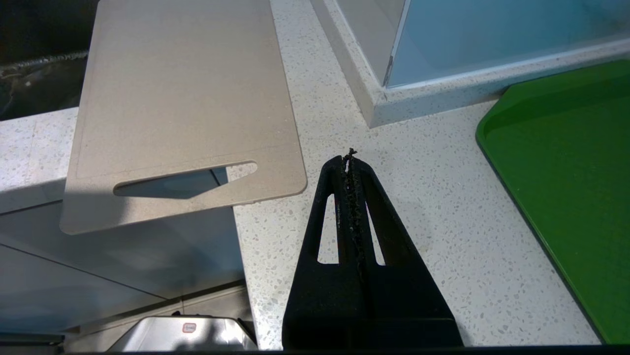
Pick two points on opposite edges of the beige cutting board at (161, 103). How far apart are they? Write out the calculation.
Real size ~ 24.9 cm
Edge pixels: (77, 119), (286, 81)
Size in pixels = sqrt((286 - 77)**2 + (119 - 81)**2) = 212 px
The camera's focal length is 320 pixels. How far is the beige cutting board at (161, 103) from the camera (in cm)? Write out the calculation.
Distance from the camera = focal length * real size / size in pixels = 320 * 24.9 / 212 = 37.6 cm
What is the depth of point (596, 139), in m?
0.365
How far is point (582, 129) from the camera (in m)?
0.372
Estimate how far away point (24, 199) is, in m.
0.350
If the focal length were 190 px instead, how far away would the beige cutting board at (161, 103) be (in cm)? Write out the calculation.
Distance from the camera = focal length * real size / size in pixels = 190 * 24.9 / 212 = 22.3 cm
